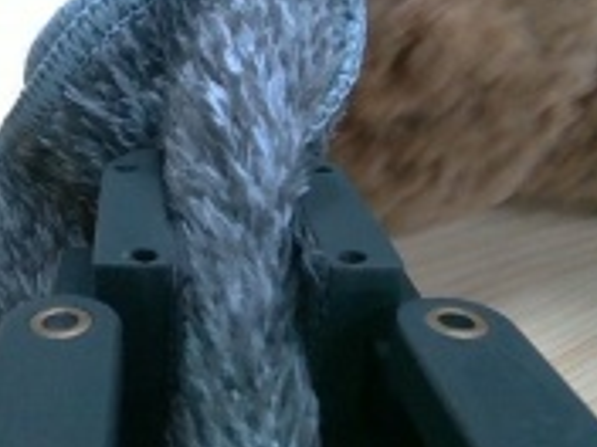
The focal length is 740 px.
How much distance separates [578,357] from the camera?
27.0cm

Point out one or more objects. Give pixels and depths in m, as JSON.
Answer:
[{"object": "grey knitted cloth", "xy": [198, 140], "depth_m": 0.097}]

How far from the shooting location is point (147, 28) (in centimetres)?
11.1

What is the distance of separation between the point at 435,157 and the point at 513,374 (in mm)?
148

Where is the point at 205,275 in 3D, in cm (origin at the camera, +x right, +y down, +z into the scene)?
(-1.1, 0.6, 8.7)

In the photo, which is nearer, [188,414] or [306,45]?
[188,414]

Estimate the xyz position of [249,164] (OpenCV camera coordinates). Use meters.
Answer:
(-0.007, -0.008, 0.095)

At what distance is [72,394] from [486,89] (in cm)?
17.1

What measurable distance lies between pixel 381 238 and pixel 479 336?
0.061ft

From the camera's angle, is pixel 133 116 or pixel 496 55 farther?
pixel 496 55

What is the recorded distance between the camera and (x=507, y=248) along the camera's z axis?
30.0cm

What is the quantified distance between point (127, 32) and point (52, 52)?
12 mm

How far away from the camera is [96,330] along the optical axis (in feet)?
0.236

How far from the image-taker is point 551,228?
32.2 centimetres

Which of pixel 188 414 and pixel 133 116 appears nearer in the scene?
pixel 188 414

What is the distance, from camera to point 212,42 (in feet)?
0.339

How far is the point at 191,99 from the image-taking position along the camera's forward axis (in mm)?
100

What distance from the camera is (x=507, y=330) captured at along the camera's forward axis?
80mm
